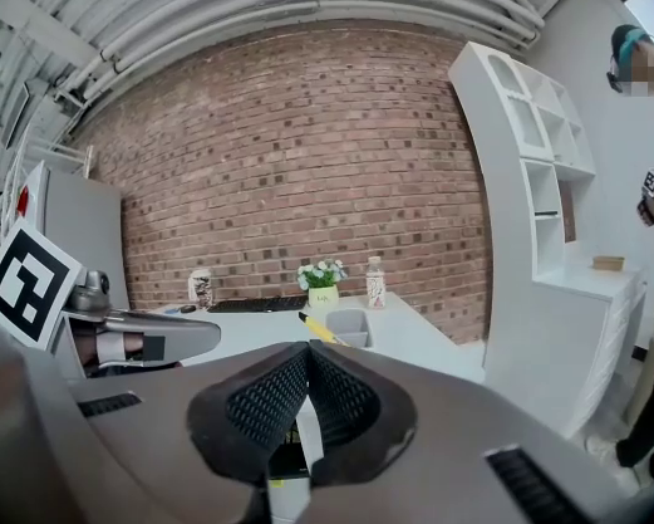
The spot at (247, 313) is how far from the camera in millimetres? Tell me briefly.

Depth: 707 millimetres.

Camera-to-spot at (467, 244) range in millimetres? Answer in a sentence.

The depth is 846 millimetres.

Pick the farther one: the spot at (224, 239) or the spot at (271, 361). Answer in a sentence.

I'd go with the spot at (224, 239).

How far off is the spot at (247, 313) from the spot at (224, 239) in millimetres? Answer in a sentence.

I get 387 millimetres.

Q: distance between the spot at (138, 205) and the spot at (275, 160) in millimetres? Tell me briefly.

913 millimetres

